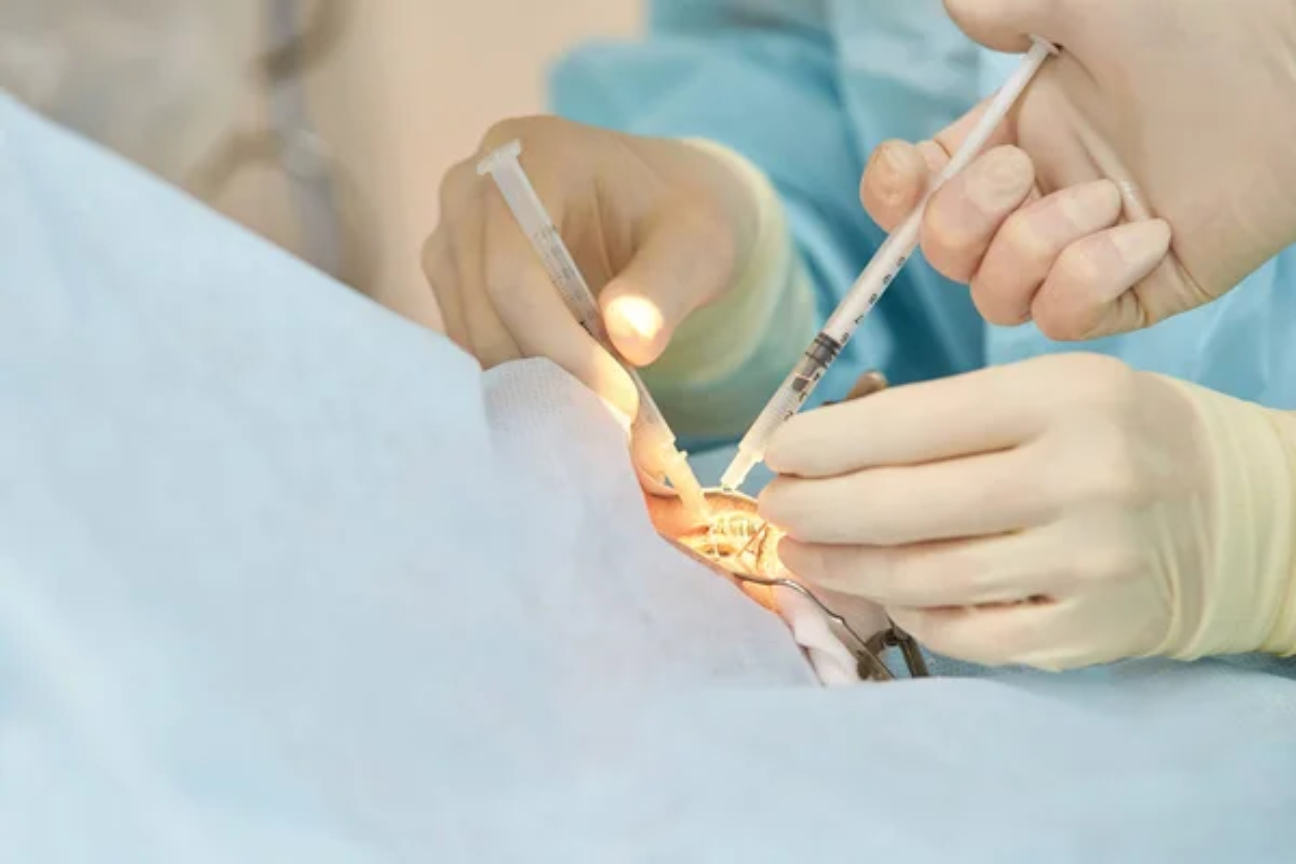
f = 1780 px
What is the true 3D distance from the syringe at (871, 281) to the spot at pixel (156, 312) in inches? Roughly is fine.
~6 inches
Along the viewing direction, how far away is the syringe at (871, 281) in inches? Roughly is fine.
Estimated at 14 inches.
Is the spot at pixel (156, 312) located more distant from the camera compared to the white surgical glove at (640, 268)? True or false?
false
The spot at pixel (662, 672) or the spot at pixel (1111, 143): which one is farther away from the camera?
That's the spot at pixel (1111, 143).
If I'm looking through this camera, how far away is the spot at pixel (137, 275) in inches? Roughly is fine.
The spot at pixel (137, 275) sits about 11 inches away.
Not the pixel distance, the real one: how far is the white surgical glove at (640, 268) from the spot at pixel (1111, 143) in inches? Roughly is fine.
It's about 4 inches.
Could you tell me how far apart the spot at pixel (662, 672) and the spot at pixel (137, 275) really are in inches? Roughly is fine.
roughly 4 inches
